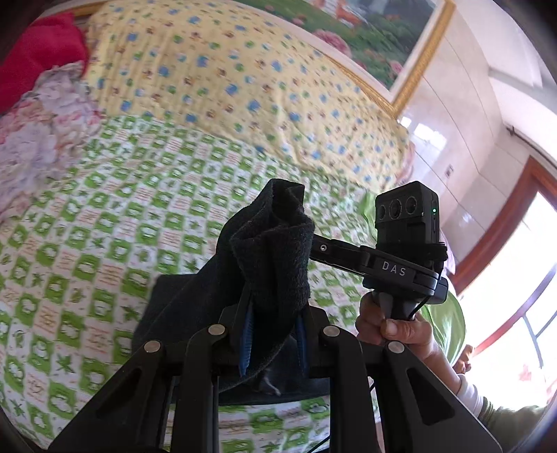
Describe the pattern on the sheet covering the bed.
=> Green and white checks with floral prints
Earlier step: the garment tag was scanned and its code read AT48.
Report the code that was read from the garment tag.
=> AT48
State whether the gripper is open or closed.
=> The gripper is closed on the dark fabric.
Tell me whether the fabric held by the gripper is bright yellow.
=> No, it is dark, nearly black.
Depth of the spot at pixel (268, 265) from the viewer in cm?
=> 9.5 cm
